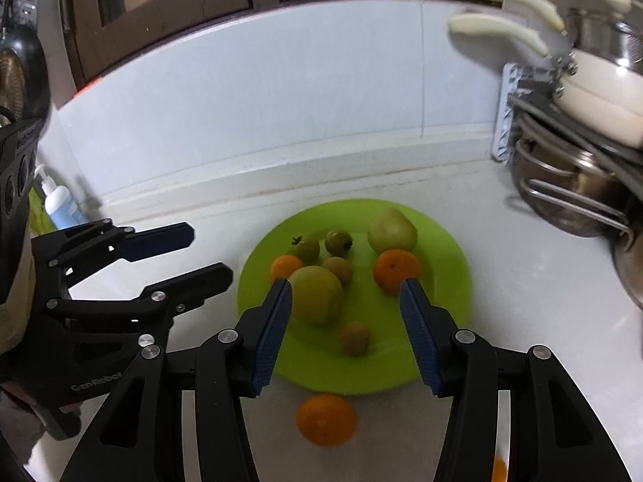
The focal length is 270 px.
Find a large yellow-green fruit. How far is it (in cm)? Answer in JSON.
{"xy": [318, 294], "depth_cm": 20.5}
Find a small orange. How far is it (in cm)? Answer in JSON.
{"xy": [283, 266], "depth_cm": 24.4}
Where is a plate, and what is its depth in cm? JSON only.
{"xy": [310, 360], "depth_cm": 19.3}
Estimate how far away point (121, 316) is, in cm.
8.0
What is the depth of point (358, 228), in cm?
30.8
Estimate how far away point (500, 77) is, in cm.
33.3
